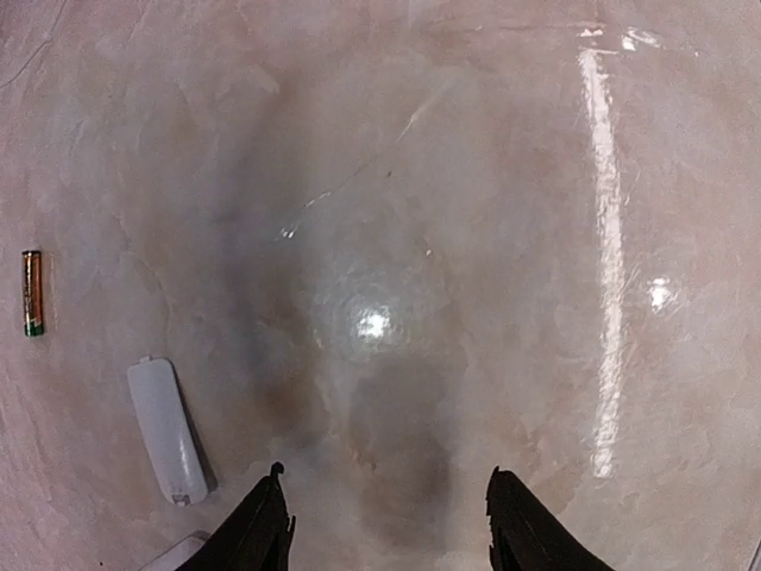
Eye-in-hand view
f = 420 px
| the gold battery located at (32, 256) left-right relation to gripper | Left |
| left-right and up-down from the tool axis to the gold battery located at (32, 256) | Left 6.9 in; up 1.2 in |
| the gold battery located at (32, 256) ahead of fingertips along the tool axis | 3.4 in |
